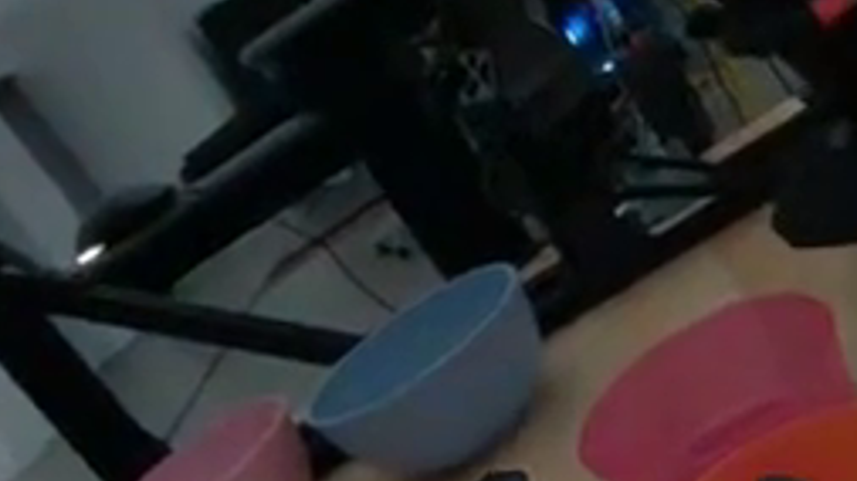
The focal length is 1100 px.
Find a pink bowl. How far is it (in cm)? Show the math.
Location: (743, 370)
Opposite edges: (595, 469), (835, 323)
Apparent size = sqrt((835 - 595)^2 + (469 - 323)^2) = 281 px
Real size: about 11.8 cm
Depth = focal length * real size / apparent size = 1100 * 11.8 / 281 = 46.2 cm
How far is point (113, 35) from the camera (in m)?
4.835
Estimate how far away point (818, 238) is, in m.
0.514
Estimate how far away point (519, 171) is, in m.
0.716
